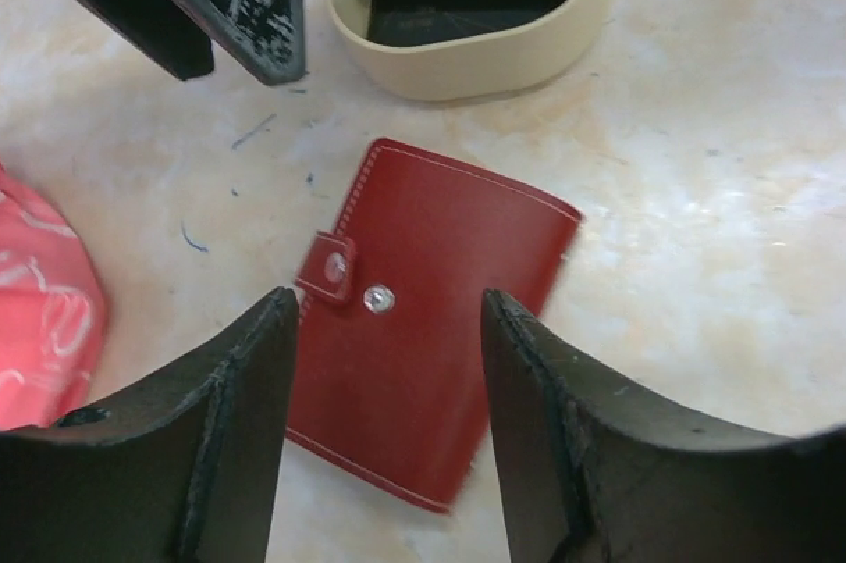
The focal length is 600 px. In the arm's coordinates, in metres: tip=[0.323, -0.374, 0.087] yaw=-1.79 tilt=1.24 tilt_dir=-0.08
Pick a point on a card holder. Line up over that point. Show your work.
Card holder: pixel (448, 232)
Spot straight below the gripper: (445, 338)
Offset right in the image ≈ 0.003 m
Offset up in the image ≈ 0.034 m
Image right, in the arm's axes = (cos(yaw), sin(yaw)) = (cos(-1.79), sin(-1.79)) = (-0.217, -0.976)
Image up, in the arm's axes = (-sin(yaw), cos(yaw)) = (0.976, -0.217)
Move = offset right × image right + offset up × image up = 0.003 × (-0.217, -0.976) + 0.034 × (0.976, -0.217) = (0.033, -0.010) m
New position = tip + move = (0.323, -0.374) + (0.033, -0.010) = (0.356, -0.384) m
Length of the move = √(0.033² + (-0.010)²) = 0.034 m
Already lined up (within 0.02 m)? 0.034 ≥ 0.02, so no
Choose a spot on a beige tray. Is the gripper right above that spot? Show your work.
Beige tray: pixel (501, 61)
Spot straight below the gripper: (445, 338)
Offset right in the image ≈ 0.026 m
Offset up in the image ≈ 0.092 m
Image right, in the arm's axes = (cos(yaw), sin(yaw)) = (cos(-1.79), sin(-1.79)) = (-0.217, -0.976)
Image up, in the arm's axes = (-sin(yaw), cos(yaw)) = (0.976, -0.217)
Move = offset right × image right + offset up × image up = 0.026 × (-0.217, -0.976) + 0.092 × (0.976, -0.217) = (0.084, -0.045) m
New position = tip + move = (0.323, -0.374) + (0.084, -0.045) = (0.407, -0.419) m
Length of the move = √(0.084² + (-0.045)²) = 0.095 m
Lined up (within 0.02 m)? 0.095 ≥ 0.02, so no
